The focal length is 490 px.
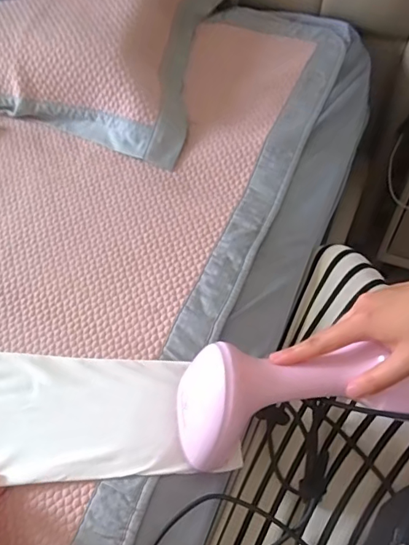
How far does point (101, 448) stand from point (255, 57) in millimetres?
652

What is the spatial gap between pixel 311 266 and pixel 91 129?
0.376 meters

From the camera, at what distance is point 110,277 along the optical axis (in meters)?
0.591

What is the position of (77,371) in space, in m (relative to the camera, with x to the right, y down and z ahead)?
(-0.138, 0.110, 0.505)

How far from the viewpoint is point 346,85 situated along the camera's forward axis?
0.812m

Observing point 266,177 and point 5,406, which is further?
point 266,177

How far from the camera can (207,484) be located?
1.466 ft

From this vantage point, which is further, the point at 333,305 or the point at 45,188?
the point at 45,188

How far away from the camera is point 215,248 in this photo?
61.1cm

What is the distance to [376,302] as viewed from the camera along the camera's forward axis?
1.248ft

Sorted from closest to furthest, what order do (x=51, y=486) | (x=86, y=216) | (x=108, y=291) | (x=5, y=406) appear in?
(x=51, y=486)
(x=5, y=406)
(x=108, y=291)
(x=86, y=216)

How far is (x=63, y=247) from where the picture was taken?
621 mm

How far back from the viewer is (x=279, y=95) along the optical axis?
0.772m

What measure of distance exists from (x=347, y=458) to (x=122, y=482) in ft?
0.769

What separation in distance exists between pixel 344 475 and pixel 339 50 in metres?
0.655

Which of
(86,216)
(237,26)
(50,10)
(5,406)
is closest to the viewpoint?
(5,406)

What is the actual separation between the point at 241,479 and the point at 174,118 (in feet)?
1.648

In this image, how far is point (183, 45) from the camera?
32.78 inches

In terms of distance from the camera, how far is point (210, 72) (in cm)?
81.5

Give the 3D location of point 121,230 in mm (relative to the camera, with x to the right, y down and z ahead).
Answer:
(-108, -47, 638)

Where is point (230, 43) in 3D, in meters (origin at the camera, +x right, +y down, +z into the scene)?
(0.038, -0.353, 0.853)

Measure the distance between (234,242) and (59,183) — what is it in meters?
0.261

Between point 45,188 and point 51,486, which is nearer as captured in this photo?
point 51,486
